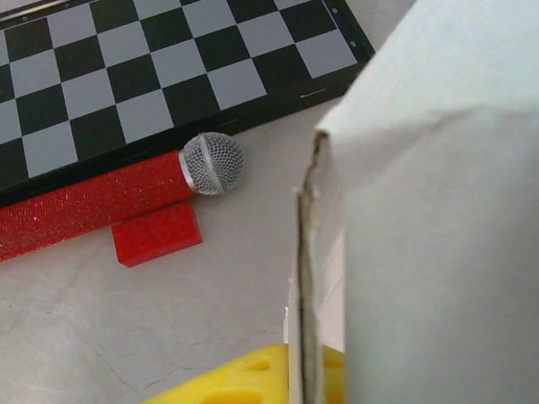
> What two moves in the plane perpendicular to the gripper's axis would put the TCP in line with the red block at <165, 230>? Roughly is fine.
You'd move 10 centimetres left and 8 centimetres down.
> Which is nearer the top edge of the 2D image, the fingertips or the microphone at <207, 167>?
The microphone at <207, 167> is nearer the top of the 2D image than the fingertips.
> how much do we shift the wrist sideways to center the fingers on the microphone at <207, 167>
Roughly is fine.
From here, 6 centimetres left.
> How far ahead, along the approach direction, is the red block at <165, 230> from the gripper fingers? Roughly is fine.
About 21 centimetres.
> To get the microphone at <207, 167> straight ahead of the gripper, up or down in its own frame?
It's down in the gripper's frame.
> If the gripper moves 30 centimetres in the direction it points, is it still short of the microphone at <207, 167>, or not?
Nope.
